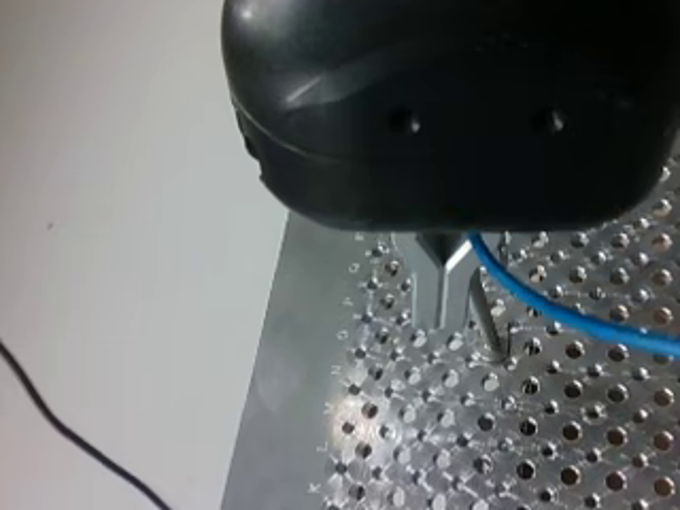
Compared with pixel x=364, y=485, is pixel x=88, y=313 closer to the camera? -> no
Farther one, pixel x=177, y=219 or pixel x=668, y=168? -> pixel x=177, y=219
Which sits further from the lens, pixel x=651, y=451 or pixel x=219, y=105? -> pixel x=219, y=105
Guess how far pixel x=247, y=319 is from the lens. -> 39.0 centimeters
